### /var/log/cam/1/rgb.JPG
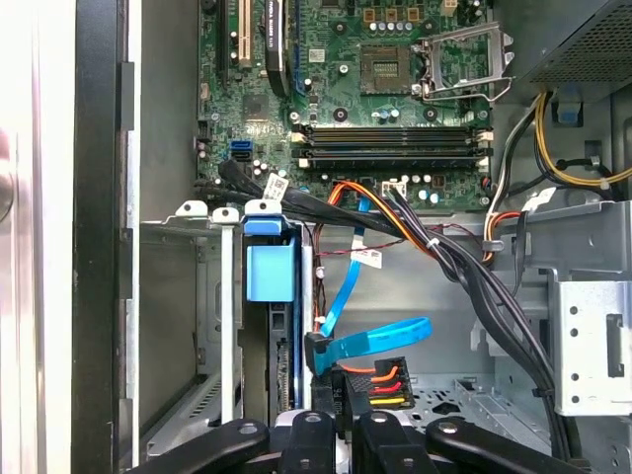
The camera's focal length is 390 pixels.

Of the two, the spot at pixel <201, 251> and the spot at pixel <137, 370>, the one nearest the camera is the spot at pixel <137, 370>.
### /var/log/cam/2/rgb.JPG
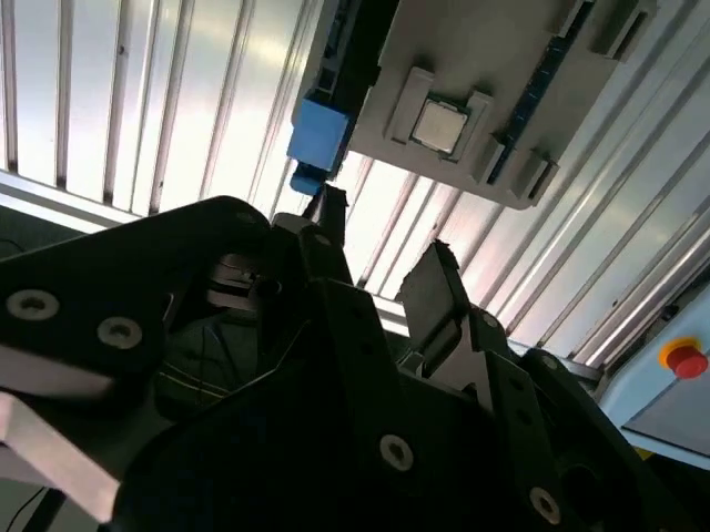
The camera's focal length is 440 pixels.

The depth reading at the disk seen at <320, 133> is 7 inches.
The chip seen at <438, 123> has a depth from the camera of 13 inches.
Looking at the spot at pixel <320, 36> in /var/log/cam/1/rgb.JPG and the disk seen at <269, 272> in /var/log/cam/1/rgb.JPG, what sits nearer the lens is the disk seen at <269, 272> in /var/log/cam/1/rgb.JPG.
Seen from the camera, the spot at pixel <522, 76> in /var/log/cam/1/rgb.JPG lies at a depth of 11 inches.
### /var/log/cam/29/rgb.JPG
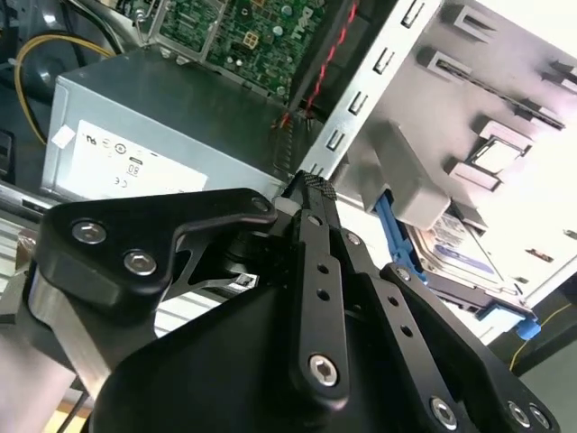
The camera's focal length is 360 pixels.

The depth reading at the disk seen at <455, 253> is 12 inches.
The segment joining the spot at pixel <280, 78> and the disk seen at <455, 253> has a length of 8 inches.
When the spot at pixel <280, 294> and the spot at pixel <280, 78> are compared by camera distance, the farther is the spot at pixel <280, 78>.
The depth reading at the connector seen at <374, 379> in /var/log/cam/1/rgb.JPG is 7 inches.
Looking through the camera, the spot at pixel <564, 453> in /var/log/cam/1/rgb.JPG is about 8 inches away.
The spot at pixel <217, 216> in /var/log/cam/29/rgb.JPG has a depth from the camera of 4 inches.
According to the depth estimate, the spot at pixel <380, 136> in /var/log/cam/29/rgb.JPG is 14 inches from the camera.
